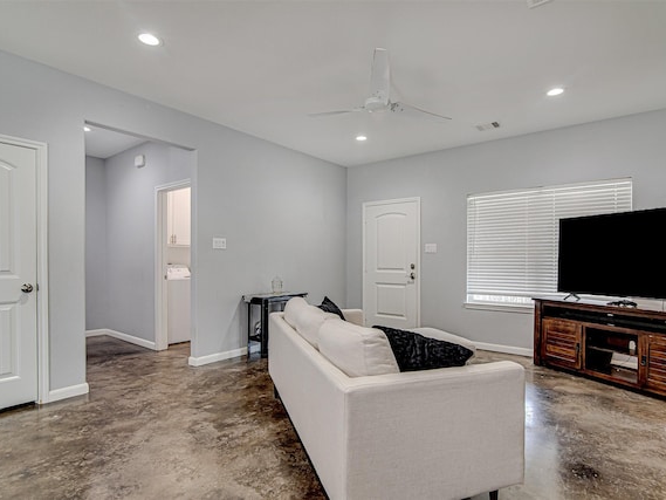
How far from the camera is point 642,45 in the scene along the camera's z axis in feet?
8.31

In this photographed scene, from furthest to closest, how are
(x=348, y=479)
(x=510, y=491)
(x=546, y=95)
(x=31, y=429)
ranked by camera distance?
(x=546, y=95) > (x=31, y=429) > (x=510, y=491) > (x=348, y=479)

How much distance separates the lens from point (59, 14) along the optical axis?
2.45 meters

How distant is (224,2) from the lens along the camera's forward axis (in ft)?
7.44

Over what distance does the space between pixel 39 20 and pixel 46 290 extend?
1.96m

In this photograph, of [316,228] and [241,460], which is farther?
[316,228]

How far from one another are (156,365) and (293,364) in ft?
8.72

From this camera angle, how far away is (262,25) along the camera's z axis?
96.9 inches

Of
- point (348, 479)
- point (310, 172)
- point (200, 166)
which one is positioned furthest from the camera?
point (310, 172)

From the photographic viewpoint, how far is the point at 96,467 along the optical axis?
85.6 inches

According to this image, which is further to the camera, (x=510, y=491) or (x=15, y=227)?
(x=15, y=227)

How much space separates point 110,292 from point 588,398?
247 inches

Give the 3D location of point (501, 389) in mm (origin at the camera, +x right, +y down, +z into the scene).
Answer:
(760, 626, 1644)

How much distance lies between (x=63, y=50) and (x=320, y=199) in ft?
11.5

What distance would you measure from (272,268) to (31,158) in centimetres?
269

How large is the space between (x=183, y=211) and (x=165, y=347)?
79.9 inches

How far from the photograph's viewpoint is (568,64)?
9.26 ft

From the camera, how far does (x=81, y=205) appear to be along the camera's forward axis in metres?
3.32

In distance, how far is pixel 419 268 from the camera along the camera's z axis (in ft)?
17.7

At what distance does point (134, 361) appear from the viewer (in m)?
4.43

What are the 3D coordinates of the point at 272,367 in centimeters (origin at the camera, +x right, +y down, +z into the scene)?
(-49, 96, 309)

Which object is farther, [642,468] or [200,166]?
[200,166]

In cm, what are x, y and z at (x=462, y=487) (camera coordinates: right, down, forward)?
(57, 103, 159)
